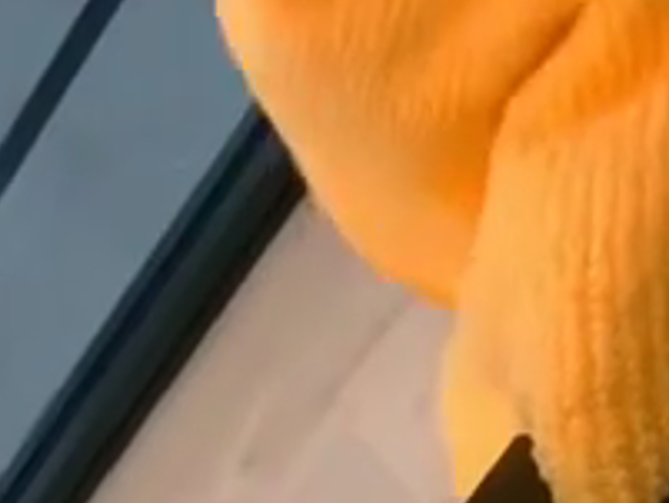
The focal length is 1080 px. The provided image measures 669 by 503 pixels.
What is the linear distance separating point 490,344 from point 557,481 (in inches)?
0.71

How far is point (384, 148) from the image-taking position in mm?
110

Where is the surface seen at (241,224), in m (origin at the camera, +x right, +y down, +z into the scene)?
(-0.026, -0.007, 0.328)

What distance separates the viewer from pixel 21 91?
191.7 cm

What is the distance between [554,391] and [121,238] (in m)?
1.643

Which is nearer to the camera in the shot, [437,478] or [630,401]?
[630,401]

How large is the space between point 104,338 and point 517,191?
26.7 cm

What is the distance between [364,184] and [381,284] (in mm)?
192

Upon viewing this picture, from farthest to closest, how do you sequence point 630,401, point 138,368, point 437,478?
point 138,368 → point 437,478 → point 630,401

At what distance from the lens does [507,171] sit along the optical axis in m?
0.100

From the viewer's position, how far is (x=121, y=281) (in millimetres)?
1680

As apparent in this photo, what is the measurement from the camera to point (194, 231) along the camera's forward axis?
13.16 inches

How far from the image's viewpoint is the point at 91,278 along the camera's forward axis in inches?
67.79

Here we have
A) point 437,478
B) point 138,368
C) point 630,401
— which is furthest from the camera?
point 138,368

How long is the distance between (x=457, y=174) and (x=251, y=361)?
0.229m

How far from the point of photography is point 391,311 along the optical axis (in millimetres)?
303

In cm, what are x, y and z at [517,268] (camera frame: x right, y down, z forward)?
(1.7, 0.2, 9.5)

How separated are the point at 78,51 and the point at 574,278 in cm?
183.2

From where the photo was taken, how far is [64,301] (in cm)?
175.0

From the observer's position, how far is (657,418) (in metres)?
0.087

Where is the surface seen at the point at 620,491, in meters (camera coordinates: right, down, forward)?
(0.023, 0.019, 0.084)

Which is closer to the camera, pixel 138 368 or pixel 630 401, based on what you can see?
pixel 630 401
